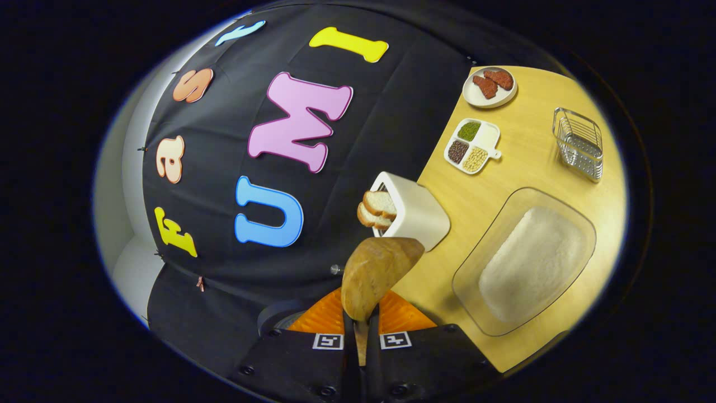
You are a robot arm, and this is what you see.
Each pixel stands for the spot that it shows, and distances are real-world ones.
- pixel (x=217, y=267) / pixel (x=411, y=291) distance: 104.3 cm
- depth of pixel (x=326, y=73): 46.4 cm
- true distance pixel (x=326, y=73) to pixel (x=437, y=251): 75.6 cm
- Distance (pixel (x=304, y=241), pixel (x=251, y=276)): 45.9 cm
